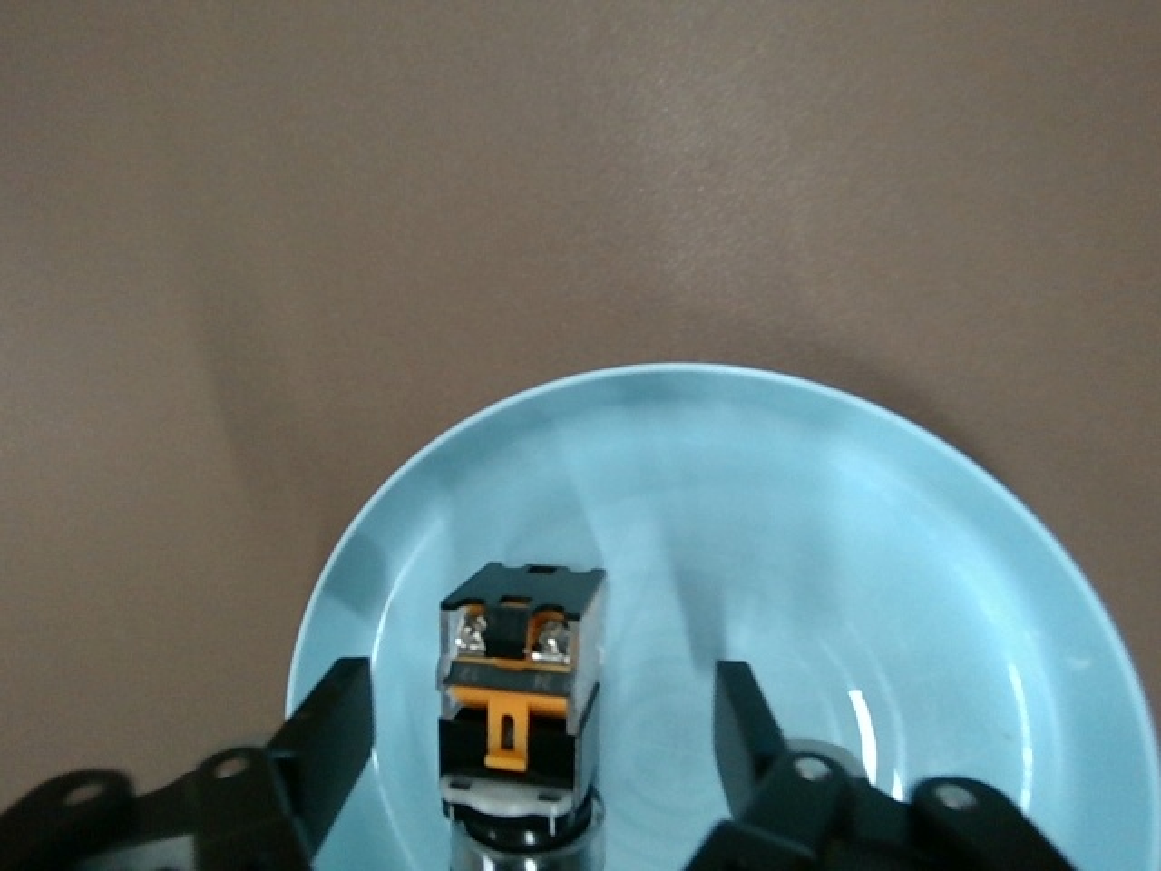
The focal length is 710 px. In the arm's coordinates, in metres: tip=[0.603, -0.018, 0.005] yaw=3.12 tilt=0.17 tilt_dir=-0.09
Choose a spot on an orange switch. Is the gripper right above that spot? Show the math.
Orange switch: pixel (523, 681)
Going straight down, the gripper lands at: (542, 709)
Error right in the picture ~ 0.002 m
Error up in the picture ~ 0.017 m
Picture right, in the arm's axes = (cos(yaw), sin(yaw)) = (cos(3.12), sin(3.12)) = (-1.000, 0.022)
Picture up, in the arm's axes = (-sin(yaw), cos(yaw)) = (-0.022, -1.000)
Move = error right * picture right + error up * picture up = 0.002 * (-1.000, 0.022) + 0.017 * (-0.022, -1.000) = (-0.002, -0.017) m
New position = tip + move = (0.603, -0.018) + (-0.002, -0.017) = (0.601, -0.035) m
Distance to move = sqrt((-0.002)**2 + (-0.017)**2) = 0.017 m
Lined up (within 0.02 m)? 0.017 < 0.02, so yes
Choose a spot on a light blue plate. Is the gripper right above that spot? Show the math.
Light blue plate: pixel (853, 547)
Going straight down, the gripper lands at: (542, 709)
Error right in the picture ~ 0.070 m
Error up in the picture ~ 0.039 m
Picture right, in the arm's axes = (cos(yaw), sin(yaw)) = (cos(3.12), sin(3.12)) = (-1.000, 0.022)
Picture up, in the arm's axes = (-sin(yaw), cos(yaw)) = (-0.022, -1.000)
Move = error right * picture right + error up * picture up = 0.070 * (-1.000, 0.022) + 0.039 * (-0.022, -1.000) = (-0.071, -0.037) m
New position = tip + move = (0.603, -0.018) + (-0.071, -0.037) = (0.532, -0.055) m
Distance to move = sqrt((-0.071)**2 + (-0.037)**2) = 0.080 m
Lined up (within 0.02 m)? 0.080 >= 0.02, so no
